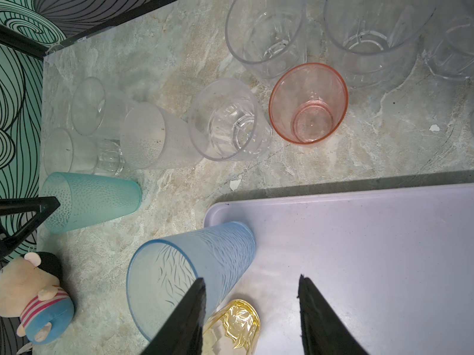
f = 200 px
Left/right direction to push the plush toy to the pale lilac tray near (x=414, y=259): right.
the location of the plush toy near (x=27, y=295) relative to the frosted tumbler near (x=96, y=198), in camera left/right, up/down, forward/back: 202 mm left, 182 mm down and 90 mm forward
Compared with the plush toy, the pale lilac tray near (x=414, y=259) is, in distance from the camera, closer.
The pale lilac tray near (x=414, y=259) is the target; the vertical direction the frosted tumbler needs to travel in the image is down.
